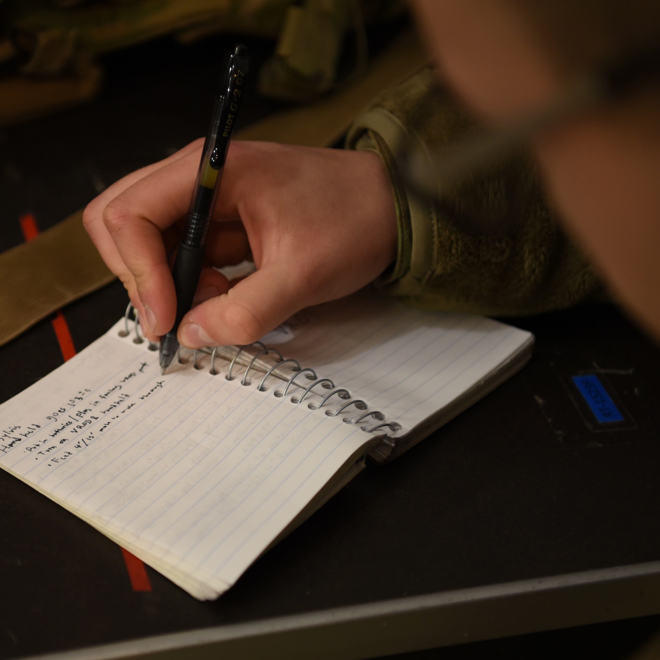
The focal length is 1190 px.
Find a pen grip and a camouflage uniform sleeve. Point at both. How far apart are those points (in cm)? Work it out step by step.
Pen grip: at (186, 277), depth ~ 47.5 cm
Camouflage uniform sleeve: at (461, 249), depth ~ 49.9 cm
Gap across the image ~ 11.6 cm
Depth gap = 49.9 - 47.5 = 2.4 cm
Straight-line distance = sqrt(gap across the image**2 + depth gap**2) = sqrt(11.6**2 + 2.4**2) = 11.8 cm
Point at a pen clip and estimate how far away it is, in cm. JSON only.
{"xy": [228, 104], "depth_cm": 44.4}
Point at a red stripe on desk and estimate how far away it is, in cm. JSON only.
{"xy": [71, 351], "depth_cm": 50.8}
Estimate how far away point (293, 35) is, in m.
0.64
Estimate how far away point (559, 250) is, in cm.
51.7
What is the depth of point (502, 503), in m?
0.46
